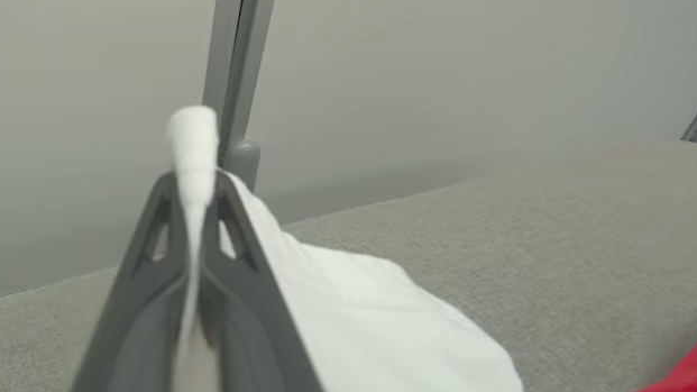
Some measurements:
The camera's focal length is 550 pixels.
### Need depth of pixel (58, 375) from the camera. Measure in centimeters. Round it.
around 23 cm

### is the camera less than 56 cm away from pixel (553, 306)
yes

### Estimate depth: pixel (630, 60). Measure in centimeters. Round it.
around 85 cm

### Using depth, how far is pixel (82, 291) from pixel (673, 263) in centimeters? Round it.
around 40 cm

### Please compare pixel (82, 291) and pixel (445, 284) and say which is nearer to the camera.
pixel (82, 291)

